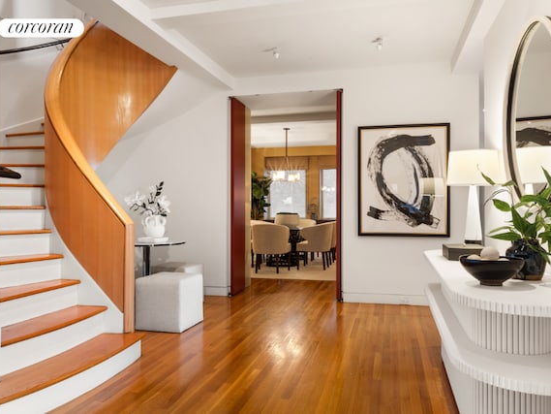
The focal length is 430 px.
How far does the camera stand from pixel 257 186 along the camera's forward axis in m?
10.5

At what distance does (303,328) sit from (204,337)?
0.93 meters

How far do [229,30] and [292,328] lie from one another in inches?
116

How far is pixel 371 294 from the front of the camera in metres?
5.18

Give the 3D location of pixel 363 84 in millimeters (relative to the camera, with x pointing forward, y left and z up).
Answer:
(5251, -1077, 1489)

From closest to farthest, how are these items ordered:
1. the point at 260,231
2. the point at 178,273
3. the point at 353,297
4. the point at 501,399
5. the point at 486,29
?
the point at 501,399
the point at 486,29
the point at 178,273
the point at 353,297
the point at 260,231

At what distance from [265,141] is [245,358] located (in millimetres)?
8575

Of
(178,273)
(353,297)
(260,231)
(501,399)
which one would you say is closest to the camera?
(501,399)

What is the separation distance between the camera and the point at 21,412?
2321 millimetres

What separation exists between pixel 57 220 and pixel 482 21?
3.89 meters

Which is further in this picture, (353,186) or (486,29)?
(353,186)

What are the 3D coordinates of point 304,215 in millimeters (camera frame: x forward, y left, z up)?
(12433, -841, -251)

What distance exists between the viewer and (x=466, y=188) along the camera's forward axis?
496 centimetres

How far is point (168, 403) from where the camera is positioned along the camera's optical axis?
2538 millimetres

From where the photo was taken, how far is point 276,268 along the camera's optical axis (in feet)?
25.6

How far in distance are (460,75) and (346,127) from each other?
143 cm

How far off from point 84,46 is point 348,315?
13.1 ft

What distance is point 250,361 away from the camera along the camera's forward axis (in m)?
3.23

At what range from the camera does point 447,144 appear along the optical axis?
4934 millimetres

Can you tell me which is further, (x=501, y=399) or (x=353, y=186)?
(x=353, y=186)

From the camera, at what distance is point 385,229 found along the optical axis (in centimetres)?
515

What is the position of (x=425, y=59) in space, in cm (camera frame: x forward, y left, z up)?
(494, -173, 170)
